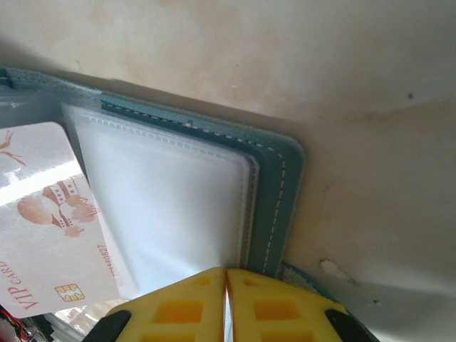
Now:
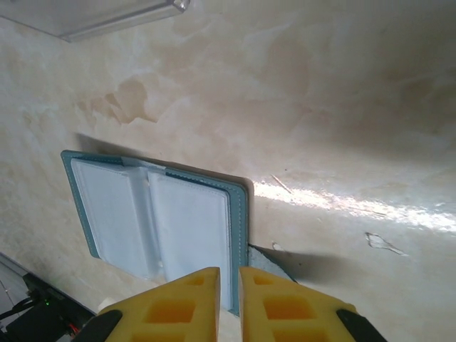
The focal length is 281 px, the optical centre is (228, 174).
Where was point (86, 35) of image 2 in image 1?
out of view
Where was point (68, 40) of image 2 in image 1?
out of view
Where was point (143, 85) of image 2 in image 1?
out of view
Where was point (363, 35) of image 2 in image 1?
out of view
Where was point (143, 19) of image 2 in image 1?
out of view
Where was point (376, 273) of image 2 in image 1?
out of view
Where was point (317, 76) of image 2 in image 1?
out of view
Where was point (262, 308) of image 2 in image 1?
on the gripper
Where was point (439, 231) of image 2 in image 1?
out of view
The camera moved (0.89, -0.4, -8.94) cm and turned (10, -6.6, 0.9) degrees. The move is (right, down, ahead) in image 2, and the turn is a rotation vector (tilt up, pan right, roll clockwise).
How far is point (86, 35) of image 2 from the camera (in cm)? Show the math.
Same point in image 1: out of view, so can't triangulate
Depth by eye ≈ 17.4 cm
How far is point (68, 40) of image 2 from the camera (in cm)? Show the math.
Same point in image 1: out of view, so can't triangulate
Depth by eye ≈ 18.5 cm
